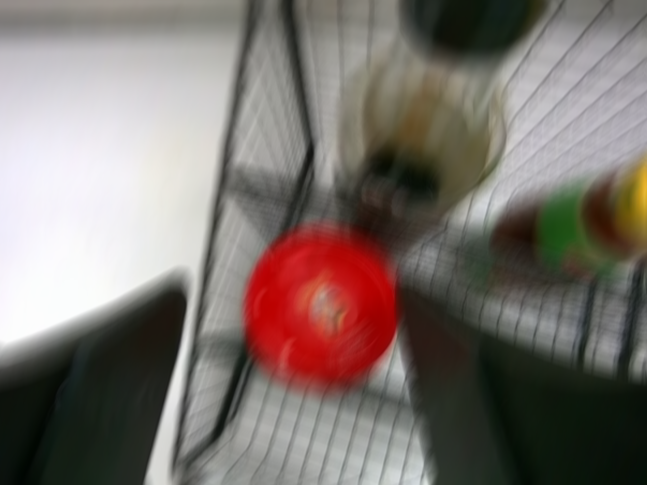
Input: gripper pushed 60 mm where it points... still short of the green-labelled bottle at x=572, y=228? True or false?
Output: false
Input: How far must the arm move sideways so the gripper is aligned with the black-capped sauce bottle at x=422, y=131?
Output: right by 43 mm
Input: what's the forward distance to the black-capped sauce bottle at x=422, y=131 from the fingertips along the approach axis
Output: 32 mm
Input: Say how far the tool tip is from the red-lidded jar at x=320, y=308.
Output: 34 mm
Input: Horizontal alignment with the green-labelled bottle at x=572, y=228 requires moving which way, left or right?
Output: right
